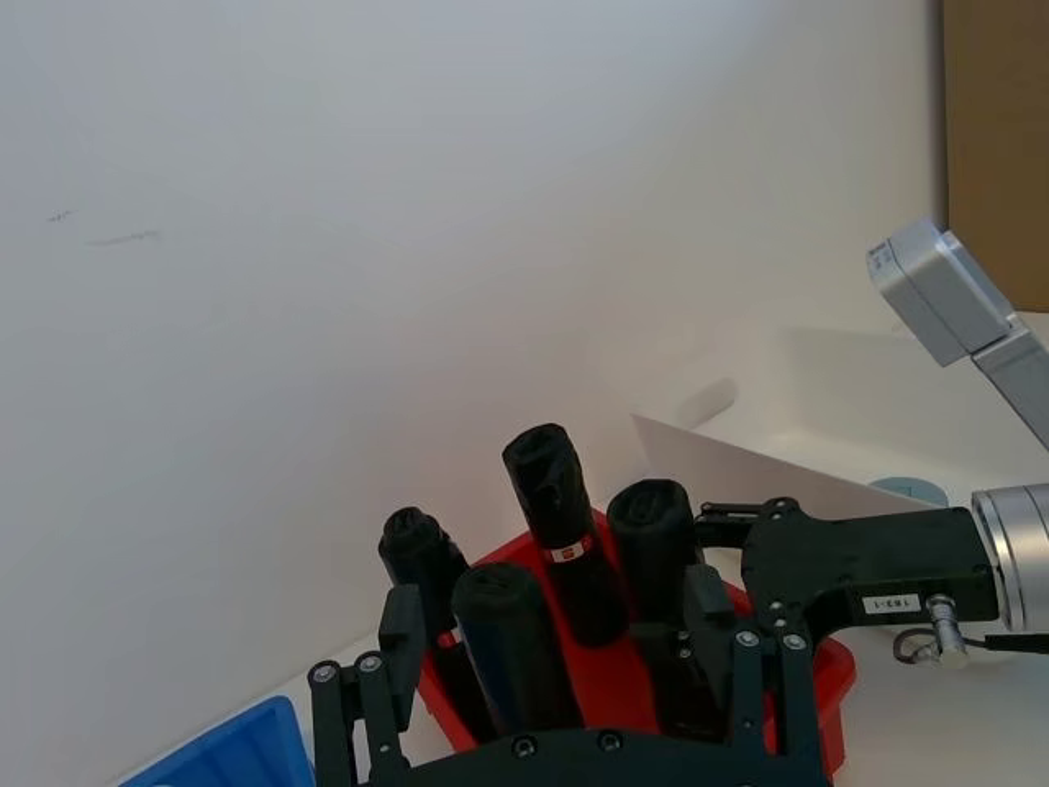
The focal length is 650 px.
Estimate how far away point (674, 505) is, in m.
0.30
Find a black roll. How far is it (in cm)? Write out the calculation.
Location: (500, 607)
Endpoints: (475, 664), (556, 637)
Size in the image = √((556 − 475)² + (664 − 637)²) = 85 px
Real size ≈ 3.7 cm
Distance from the camera = focal length × real size / size in the image = 650 × 3.7 / 85 = 28.3 cm
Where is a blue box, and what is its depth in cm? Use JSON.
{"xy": [253, 750], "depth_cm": 38.5}
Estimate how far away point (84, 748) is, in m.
0.45
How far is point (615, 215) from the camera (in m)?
0.58
